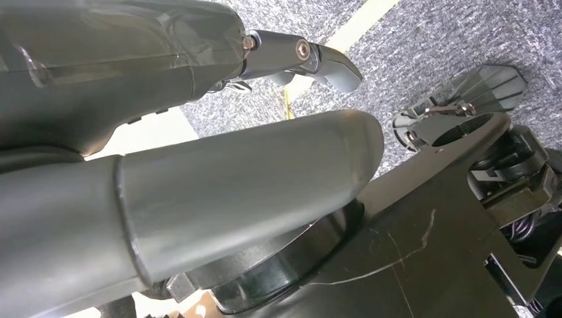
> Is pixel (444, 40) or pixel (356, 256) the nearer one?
Pixel (356, 256).
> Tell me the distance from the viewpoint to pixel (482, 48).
45.7cm.
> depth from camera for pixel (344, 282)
12.8cm.
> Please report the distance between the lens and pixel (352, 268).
13.0cm.
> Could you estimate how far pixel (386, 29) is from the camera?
52.4cm.
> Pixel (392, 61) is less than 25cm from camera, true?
No.
